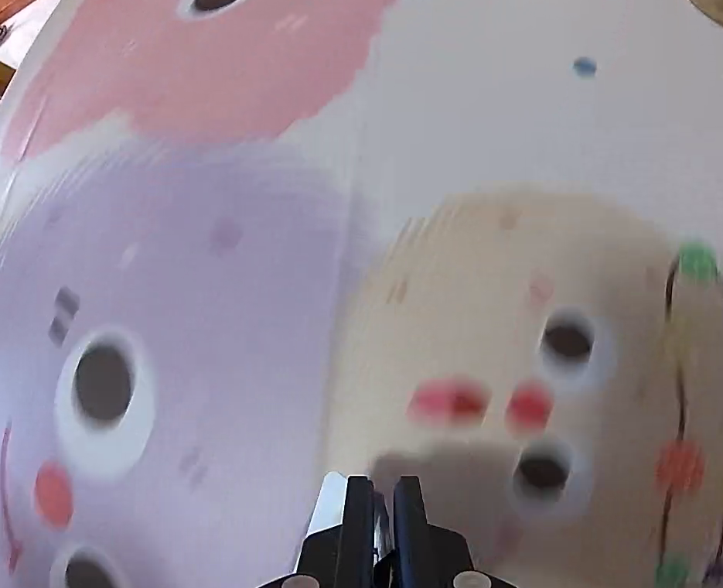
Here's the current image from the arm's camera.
**Question:** Which is closer to where the photo was taken from, the point at 104,177 or the point at 192,390?
**Answer:** The point at 192,390

**Question:** Compute the depth of the point at 69,29 in camera coordinates. (Unit: cm)
**Answer:** 31.0cm

**Question:** How far away from the viewer does the point at 639,122 sit, in cm?
**Answer:** 16.2cm

**Question:** Depth to the point at 223,243, please. (Unit: cm)
**Answer:** 19.1cm

